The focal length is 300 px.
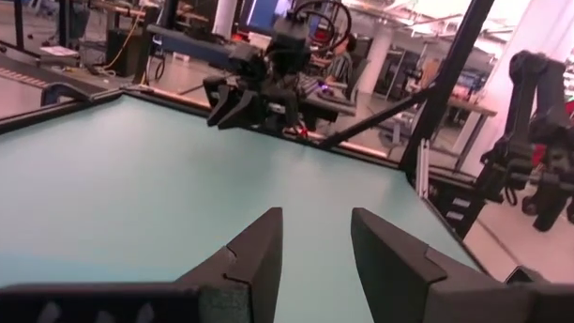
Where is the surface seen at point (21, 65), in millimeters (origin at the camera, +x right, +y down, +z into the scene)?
(-2892, -1046, 3326)

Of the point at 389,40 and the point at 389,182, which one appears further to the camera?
the point at 389,40

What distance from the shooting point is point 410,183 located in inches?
28.81

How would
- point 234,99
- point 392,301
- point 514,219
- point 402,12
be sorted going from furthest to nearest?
point 402,12 > point 514,219 > point 234,99 > point 392,301

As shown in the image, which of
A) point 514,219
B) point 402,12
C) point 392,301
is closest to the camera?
point 392,301

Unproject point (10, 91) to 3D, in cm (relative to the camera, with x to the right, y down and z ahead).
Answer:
(-239.9, -60.7, 265.2)

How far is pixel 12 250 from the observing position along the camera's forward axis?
10.57 inches

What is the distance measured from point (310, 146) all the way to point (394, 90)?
12.798ft

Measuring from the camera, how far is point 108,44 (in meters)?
3.756

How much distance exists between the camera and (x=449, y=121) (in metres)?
4.349

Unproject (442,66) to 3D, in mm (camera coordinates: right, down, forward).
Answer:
(364, -223, 706)

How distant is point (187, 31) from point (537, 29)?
3892mm

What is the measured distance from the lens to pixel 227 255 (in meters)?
0.069

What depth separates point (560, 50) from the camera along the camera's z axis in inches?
126.04

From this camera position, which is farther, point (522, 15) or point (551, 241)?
point (522, 15)

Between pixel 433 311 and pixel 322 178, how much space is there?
0.556m

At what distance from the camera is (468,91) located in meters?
3.791

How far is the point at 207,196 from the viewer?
0.435m

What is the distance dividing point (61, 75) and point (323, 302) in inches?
161.26

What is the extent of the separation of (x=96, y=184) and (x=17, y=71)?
3.818 meters

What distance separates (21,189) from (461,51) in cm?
82.4

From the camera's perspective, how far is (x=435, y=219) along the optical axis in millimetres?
577

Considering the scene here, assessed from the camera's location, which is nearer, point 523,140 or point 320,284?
point 320,284
